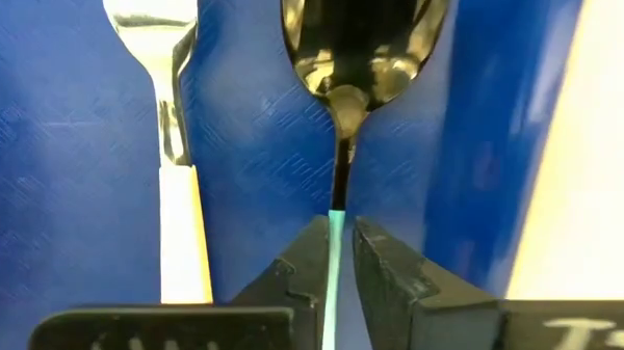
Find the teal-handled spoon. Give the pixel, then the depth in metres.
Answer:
[355, 38], 0.089 metres

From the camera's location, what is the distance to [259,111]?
0.107 meters

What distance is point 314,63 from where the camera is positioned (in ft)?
0.303

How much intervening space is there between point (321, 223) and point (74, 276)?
0.098 meters

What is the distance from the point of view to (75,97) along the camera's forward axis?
0.352 feet

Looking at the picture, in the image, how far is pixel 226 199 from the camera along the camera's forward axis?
115 mm

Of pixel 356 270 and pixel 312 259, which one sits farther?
pixel 356 270

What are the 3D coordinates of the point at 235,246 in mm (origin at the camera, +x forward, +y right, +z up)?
(120, -27, -25)

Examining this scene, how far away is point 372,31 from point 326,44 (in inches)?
0.50

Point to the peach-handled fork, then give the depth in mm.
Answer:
(172, 106), 97 mm

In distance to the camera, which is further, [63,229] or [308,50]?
[63,229]

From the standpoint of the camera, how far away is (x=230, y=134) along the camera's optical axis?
0.357 ft

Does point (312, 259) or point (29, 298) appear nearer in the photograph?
point (312, 259)

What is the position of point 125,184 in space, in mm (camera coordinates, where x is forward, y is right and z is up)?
(114, -63, -3)

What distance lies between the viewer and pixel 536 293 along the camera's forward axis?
12.6 cm

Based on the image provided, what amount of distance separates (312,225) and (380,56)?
50 millimetres

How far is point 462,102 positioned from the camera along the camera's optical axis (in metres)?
0.101

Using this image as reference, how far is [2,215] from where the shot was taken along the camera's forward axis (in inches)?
4.70

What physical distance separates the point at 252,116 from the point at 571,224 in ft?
0.382
